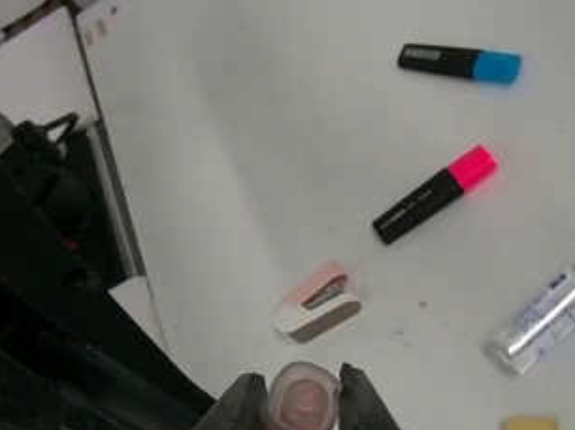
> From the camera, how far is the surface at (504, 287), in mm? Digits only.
528
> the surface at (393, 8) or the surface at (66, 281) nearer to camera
surface at (66, 281)
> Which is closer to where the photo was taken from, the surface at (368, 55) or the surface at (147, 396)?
surface at (147, 396)
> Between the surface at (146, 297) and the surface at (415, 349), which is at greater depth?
surface at (146, 297)
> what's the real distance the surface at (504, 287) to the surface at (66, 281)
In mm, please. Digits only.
396
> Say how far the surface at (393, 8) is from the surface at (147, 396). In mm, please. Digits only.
573
